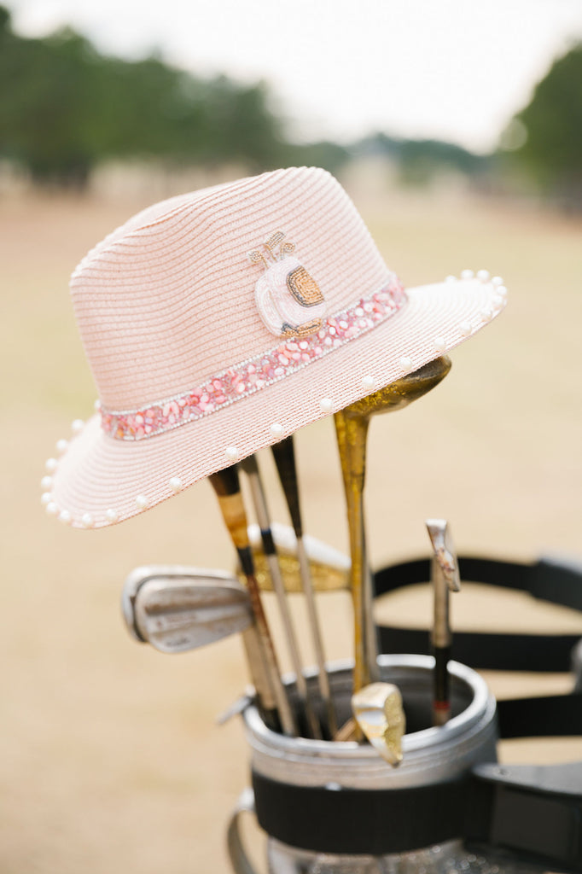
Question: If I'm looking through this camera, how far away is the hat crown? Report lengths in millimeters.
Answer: 993 millimetres

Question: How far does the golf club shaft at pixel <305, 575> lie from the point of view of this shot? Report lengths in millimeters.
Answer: 1075 millimetres

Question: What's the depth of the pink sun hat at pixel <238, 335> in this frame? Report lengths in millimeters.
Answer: 996 millimetres

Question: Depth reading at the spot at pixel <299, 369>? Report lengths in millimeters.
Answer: 1000 millimetres

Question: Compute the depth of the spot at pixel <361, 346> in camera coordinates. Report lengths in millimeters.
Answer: 1007 millimetres

